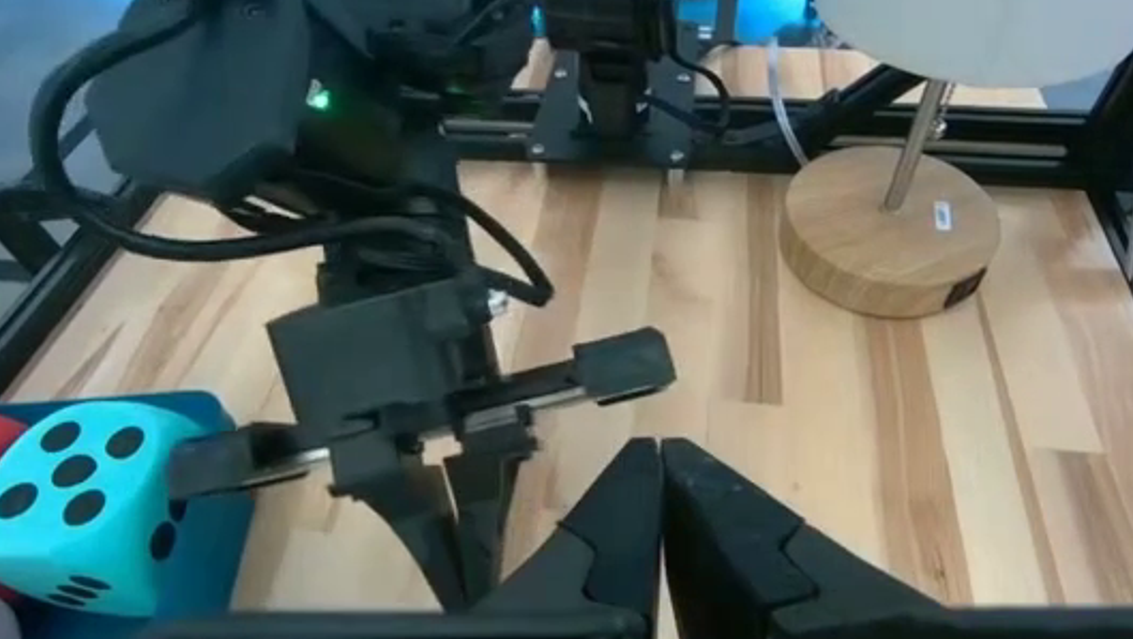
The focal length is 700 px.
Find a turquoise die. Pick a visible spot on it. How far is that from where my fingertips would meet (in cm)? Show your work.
Where the fingertips would meet: pixel (666, 464), depth ≈ 11.0 cm
Turquoise die: pixel (76, 517), depth ≈ 29.4 cm
Ahead = object depth - fingertip depth = 29.4 - 11.0 = 18.4 cm
Right of the fingertips ≈ -23.5 cm
Down from the fingertips ≈ 5.6 cm
Straight-line distance = √(ahead² + right² + down²) = √(18.4² + (-23.5)² + 5.6²) = 30.4 cm
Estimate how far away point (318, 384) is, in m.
0.230
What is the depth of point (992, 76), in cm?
31.1
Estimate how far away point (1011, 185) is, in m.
0.521
